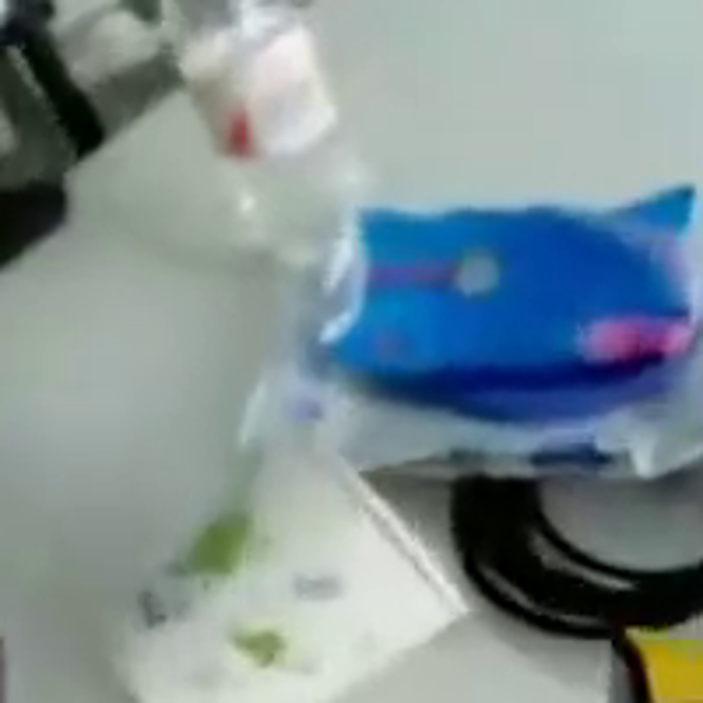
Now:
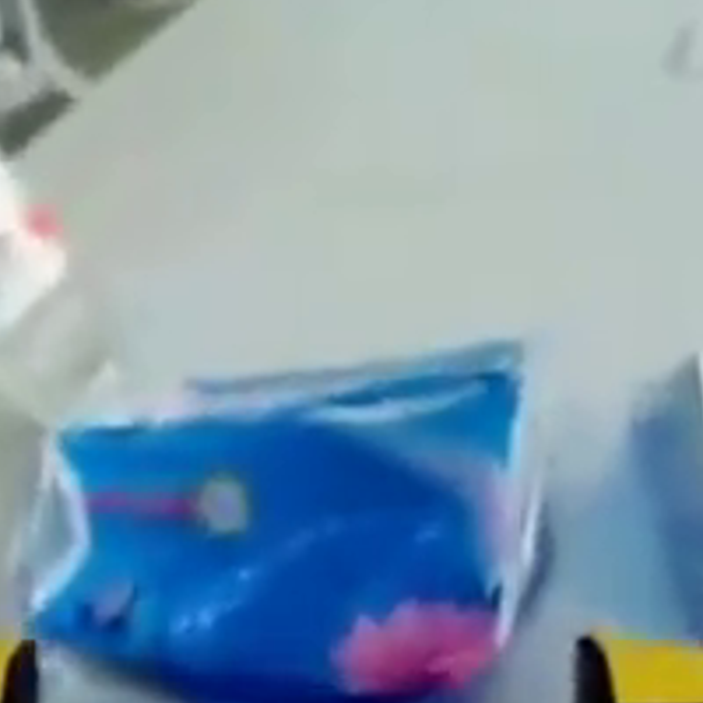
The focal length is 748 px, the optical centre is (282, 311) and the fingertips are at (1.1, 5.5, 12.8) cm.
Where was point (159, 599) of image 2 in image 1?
[435, 326]
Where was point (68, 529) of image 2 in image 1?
[348, 293]
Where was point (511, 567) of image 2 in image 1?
[693, 301]
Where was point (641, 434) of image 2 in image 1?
out of view
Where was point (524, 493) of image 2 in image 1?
[696, 260]
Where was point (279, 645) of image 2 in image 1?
[535, 339]
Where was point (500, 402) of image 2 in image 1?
[684, 205]
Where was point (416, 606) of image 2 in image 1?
[632, 316]
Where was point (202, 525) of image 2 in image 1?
[459, 286]
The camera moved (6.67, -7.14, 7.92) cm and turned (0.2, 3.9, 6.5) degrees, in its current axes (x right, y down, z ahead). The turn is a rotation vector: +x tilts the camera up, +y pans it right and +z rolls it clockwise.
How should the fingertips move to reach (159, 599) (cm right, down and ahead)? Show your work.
In image 1: (435, 326)
Lens distortion: large, but it has little effect on this depth
Without the rotation = (435, 326) rotated by (-0.2, -3.9, -6.5) degrees = (384, 314)
Parallax in y = 314 - 599 = -285 px
Pixels from centre = 314 - 311 = 3 px
Depth = (focal length × move down - pixels from centre × move ahead) / parallax = (748 × (-7.14) - 3 × 7.92) / (-285) = (-5340.72 - 23.76) / (-285) = -5364.48 / (-285) = 18.8 cm
Right of the camera ≈ -3.3 cm
Down from the camera ≈ 7.7 cm
Offset = (right, down, depth) - fingertips = (-3.3, 7.7, 18.8) - (1.1, 5.5, 12.8) = (-4.4, 2.2, 6.0) cm
Between the fingers? no
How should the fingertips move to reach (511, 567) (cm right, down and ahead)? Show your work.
In image 1: (693, 301)
Lens distortion: too large to triangulate
Depth by eye ≈ 14.1 cm
Right of the camera ≈ 4.7 cm
Down from the camera ≈ 5.2 cm
Offset = (right, down, depth) - fingertips = (4.7, 5.2, 14.1) - (1.1, 5.5, 12.8) = (3.6, -0.3, 1.3) cm
Between the fingers? maybe
